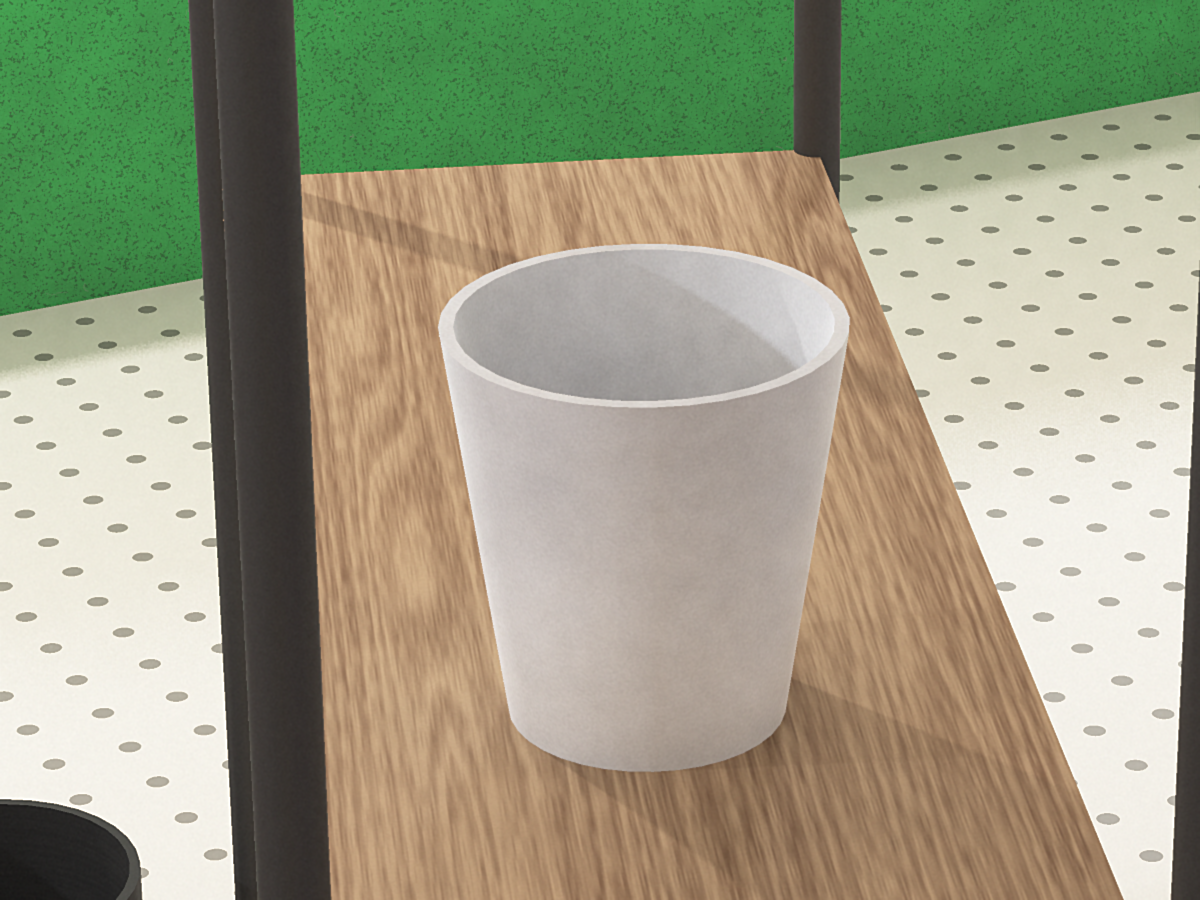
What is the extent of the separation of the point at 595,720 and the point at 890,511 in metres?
0.137

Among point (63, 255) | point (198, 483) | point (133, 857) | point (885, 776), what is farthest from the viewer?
point (63, 255)

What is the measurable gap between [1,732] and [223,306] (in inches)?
13.82

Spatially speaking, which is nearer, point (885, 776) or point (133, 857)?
point (885, 776)

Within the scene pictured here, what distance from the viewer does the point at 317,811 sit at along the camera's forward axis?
0.789 meters

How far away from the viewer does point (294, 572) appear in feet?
2.521

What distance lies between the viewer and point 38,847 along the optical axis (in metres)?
1.347

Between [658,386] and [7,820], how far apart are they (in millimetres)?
430

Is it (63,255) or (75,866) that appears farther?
(63,255)

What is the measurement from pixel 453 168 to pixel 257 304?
50.1 cm

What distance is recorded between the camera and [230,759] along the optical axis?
4.302 feet

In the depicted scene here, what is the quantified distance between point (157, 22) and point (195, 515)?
9.76 inches

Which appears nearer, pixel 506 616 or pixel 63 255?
pixel 506 616

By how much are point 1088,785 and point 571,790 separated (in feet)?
1.986

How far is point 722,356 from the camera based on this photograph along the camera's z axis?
3.179 ft

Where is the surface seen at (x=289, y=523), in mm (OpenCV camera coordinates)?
(-51, 12, 764)

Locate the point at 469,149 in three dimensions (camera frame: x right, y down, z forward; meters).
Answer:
(-0.054, -0.125, 1.943)

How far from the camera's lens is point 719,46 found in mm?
1977

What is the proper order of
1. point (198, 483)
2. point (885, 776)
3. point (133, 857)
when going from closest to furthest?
1. point (885, 776)
2. point (133, 857)
3. point (198, 483)

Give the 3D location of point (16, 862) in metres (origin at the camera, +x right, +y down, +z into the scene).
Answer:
(-0.169, 0.120, 1.351)

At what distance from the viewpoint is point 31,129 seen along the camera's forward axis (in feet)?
6.081

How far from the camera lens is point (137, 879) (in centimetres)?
130.3

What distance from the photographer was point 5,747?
1549 mm
